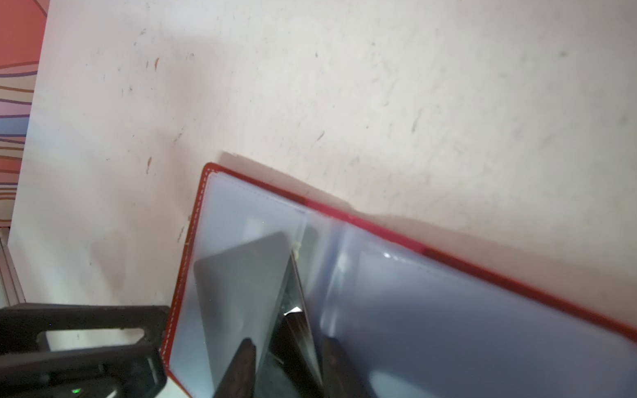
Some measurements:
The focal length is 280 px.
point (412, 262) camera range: 3.4 inches
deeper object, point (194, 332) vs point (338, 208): Point (194, 332)
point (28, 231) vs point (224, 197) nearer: Point (224, 197)
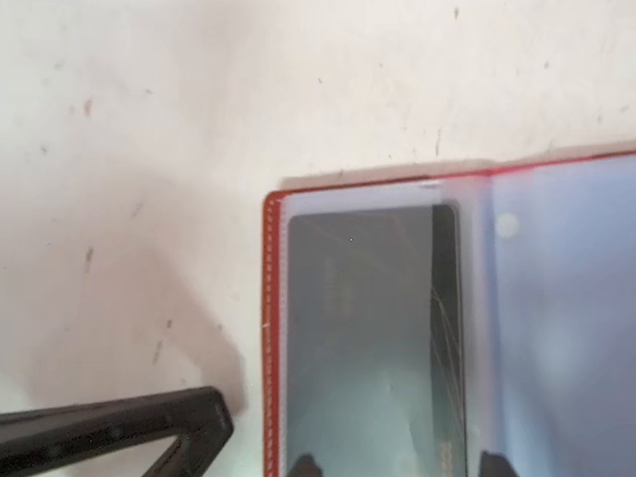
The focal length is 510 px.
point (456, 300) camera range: 5.3 inches
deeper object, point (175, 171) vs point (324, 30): Point (175, 171)
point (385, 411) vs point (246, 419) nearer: Point (385, 411)
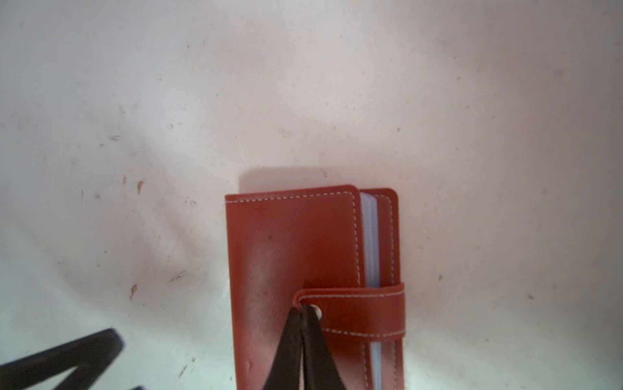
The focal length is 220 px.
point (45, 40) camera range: 6.0 inches
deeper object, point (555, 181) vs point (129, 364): Point (129, 364)
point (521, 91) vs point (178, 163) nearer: Point (521, 91)
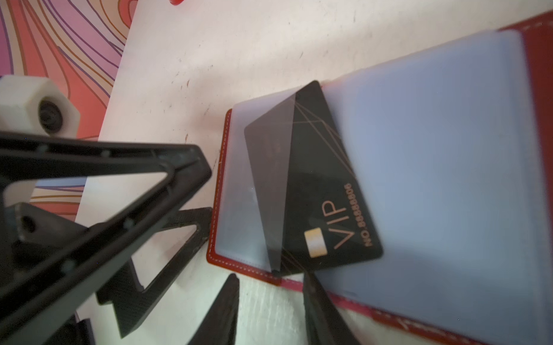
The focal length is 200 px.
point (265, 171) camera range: 4.8 inches
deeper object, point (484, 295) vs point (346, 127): Point (346, 127)
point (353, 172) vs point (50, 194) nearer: Point (353, 172)
